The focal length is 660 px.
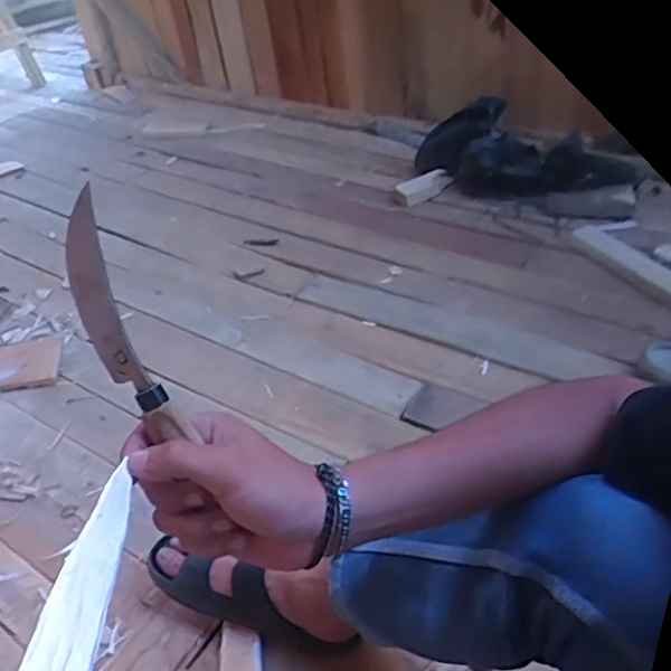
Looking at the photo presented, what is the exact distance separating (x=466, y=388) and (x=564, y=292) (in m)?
0.303

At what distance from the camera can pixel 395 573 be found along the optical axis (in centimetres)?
58.4

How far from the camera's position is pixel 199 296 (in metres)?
1.304

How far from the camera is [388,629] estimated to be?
61.3cm

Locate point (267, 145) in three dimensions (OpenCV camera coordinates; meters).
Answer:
(-0.185, -0.517, 1.809)

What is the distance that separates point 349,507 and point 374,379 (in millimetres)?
735

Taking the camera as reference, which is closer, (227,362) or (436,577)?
(436,577)

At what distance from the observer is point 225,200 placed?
5.262 feet

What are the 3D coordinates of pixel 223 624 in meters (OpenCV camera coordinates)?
(-0.131, 0.338, 0.774)

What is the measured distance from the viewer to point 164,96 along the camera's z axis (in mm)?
2188

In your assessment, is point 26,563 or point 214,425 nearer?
point 214,425

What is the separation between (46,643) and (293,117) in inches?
73.66

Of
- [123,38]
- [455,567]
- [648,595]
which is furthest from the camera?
[123,38]

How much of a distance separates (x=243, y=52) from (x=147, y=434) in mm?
1809

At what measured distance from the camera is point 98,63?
2344mm

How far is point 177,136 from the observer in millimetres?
1923

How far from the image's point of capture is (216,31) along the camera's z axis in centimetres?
196.3

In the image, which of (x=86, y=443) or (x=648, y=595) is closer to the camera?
(x=648, y=595)

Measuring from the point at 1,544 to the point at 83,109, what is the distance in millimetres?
1679

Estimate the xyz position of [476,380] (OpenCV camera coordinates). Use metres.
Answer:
(0.233, 0.075, 1.093)

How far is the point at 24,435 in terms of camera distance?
3.542ft

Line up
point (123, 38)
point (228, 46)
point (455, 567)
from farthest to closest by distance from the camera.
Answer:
point (123, 38) → point (228, 46) → point (455, 567)

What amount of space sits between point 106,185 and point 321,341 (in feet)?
2.841
